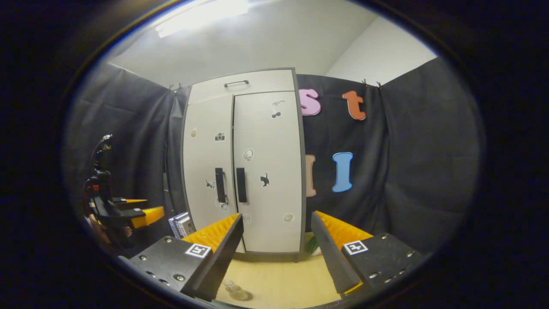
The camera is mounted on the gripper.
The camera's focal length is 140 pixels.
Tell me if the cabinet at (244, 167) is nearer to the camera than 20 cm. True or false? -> False.
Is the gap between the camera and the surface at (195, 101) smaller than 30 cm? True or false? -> False.
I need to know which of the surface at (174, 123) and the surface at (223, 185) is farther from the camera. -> The surface at (174, 123) is the more distant one.
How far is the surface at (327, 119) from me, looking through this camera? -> I'd say 88.0 cm.
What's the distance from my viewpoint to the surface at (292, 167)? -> Approximately 48.6 cm.
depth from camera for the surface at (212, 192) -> I'd estimate 49.4 cm.
